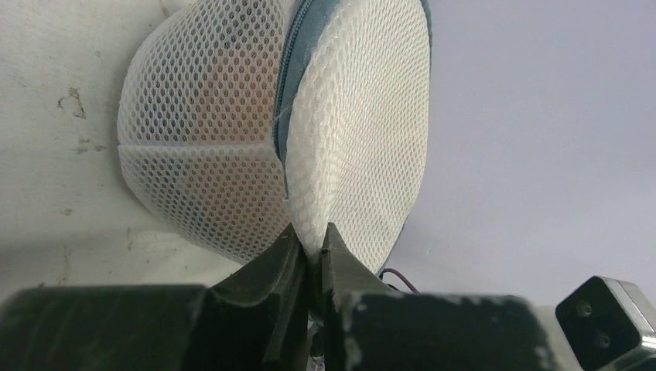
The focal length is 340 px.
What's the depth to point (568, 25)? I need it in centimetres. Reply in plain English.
The depth of point (568, 25) is 64.6 centimetres.
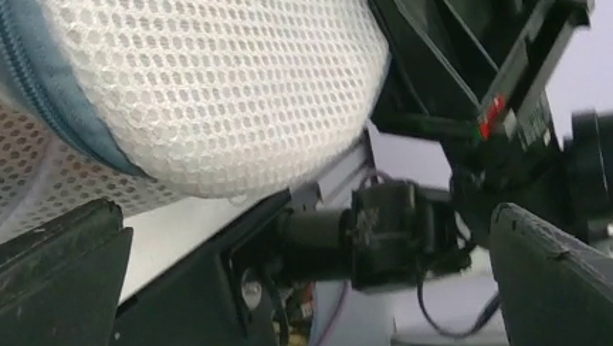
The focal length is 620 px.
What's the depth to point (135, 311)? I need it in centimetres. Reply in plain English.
The depth of point (135, 311) is 35.6 centimetres.
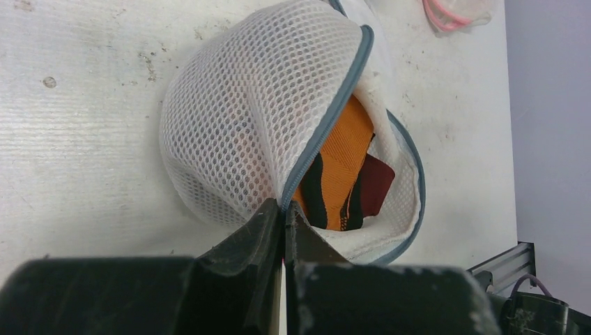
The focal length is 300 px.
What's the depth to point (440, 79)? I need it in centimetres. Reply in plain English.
The depth of point (440, 79) is 45.7 centimetres.
